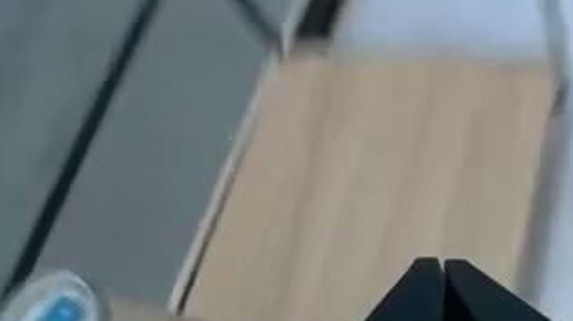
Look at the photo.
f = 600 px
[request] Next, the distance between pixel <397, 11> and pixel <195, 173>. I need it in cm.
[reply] The distance is about 130.8 cm.
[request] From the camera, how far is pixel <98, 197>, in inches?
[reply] About 73.8 in.
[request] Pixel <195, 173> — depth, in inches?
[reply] Roughly 67.7 in.
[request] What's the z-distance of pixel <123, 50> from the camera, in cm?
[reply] 212.5 cm or so.
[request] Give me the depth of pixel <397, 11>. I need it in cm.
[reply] 46.4 cm or so.
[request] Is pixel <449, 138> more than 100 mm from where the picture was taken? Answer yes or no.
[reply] yes
